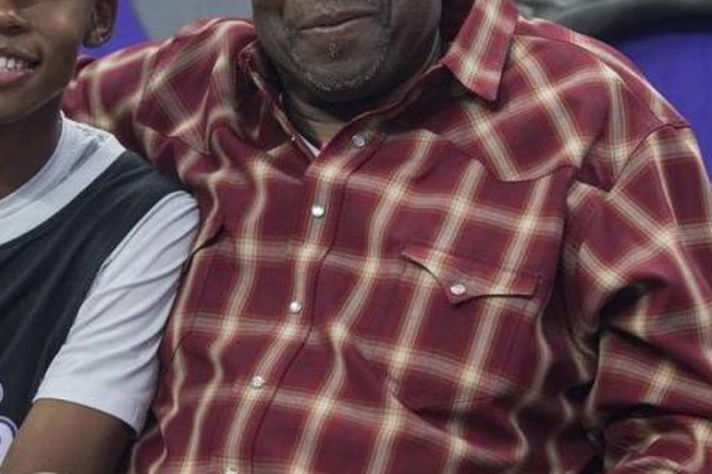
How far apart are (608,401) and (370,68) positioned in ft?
1.60

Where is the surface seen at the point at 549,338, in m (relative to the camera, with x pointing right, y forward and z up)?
(0.22, 2.47, -0.11)

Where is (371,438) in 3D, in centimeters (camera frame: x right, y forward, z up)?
(2, 245, -22)

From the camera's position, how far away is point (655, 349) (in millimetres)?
2399

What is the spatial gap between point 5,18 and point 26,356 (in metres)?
0.39

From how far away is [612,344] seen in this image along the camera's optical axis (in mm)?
2432

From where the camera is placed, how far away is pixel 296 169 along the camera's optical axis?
2.64 metres

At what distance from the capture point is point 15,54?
255 cm

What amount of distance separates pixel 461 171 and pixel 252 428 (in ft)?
1.25

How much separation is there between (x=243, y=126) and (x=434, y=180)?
28cm

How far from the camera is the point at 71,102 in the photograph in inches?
113

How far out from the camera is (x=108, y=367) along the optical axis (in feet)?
8.33

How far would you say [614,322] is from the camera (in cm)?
243

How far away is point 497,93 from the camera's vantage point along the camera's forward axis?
2558mm

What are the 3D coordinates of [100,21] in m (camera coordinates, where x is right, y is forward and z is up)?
(-0.31, 2.66, 0.26)

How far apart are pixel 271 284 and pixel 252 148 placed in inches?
7.7

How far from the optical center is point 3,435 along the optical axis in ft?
8.41

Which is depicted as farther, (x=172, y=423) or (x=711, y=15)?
(x=711, y=15)

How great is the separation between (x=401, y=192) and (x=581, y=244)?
0.75 ft

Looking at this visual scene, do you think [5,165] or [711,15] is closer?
[5,165]

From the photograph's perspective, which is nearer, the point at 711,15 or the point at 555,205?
the point at 555,205
